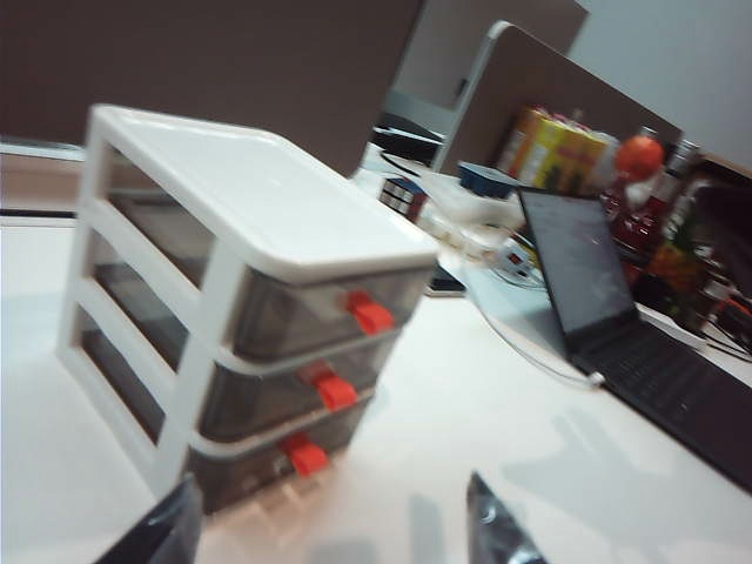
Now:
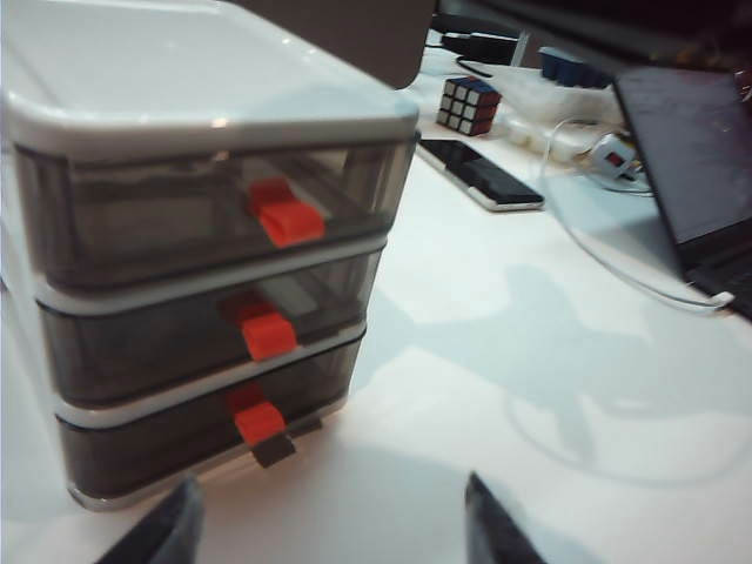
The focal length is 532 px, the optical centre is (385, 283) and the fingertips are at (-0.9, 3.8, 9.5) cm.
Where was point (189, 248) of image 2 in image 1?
[314, 333]
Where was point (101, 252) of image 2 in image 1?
[272, 334]
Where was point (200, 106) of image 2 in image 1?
[336, 246]
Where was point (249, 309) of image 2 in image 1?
[323, 374]
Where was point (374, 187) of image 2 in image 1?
[398, 292]
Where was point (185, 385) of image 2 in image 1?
[274, 429]
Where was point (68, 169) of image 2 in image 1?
[275, 284]
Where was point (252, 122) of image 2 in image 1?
[368, 258]
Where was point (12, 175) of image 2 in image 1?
[232, 283]
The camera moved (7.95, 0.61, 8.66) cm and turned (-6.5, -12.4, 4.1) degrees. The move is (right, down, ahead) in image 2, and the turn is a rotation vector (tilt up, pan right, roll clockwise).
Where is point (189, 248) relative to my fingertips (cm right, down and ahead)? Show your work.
In image 1: (314, 333)
Lens distortion: small
Without the rotation = (314, 333) rotated by (6.5, 12.4, -4.1) degrees = (431, 273)
Shift in x = 431 - 189 = 242 px
Pixels from centre = 431 - 385 = 46 px
Depth = (focal length × move right - pixels from centre × move ahead) / shift = (532 × 7.95 - 46 × 8.66) / 242 = (4229.4 - 398.36) / 242 = 3831.04 / 242 = 15.8 cm
Right of the camera = (x - centre x) × depth / focal length = (189 - 385) × 15.8 / 532 = -5.8 cm
Down from the camera = (y - centre y) × depth / focal length = (248 - 283) × 15.8 / 532 = -1.0 cm
Offset = (right, down, depth) - fingertips = (-5.8, -1.0, 15.8) - (-0.9, 3.8, 9.5) = (-4.9, -4.8, 6.3) cm
Between the fingers? no
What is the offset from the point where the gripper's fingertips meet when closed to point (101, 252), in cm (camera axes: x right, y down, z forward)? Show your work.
In image 1: (272, 334)
Lens distortion: small
Without the rotation = (272, 334) rotated by (6.5, 12.4, -4.1) degrees = (391, 277)
Shift in x = 391 - 101 = 290 px
Pixels from centre = 391 - 385 = 6 px
Depth = (focal length × move right - pixels from centre × move ahead) / shift = (532 × 7.95 - 6 × 8.66) / 290 = (4229.4 - 51.96) / 290 = 4177.44 / 290 = 14.4 cm
Right of the camera = (x - centre x) × depth / focal length = (101 - 385) × 14.4 / 532 = -7.7 cm
Down from the camera = (y - centre y) × depth / focal length = (252 - 283) × 14.4 / 532 = -0.8 cm
Offset = (right, down, depth) - fingertips = (-7.7, -0.8, 14.4) - (-0.9, 3.8, 9.5) = (-6.8, -4.6, 4.9) cm
Between the fingers? no
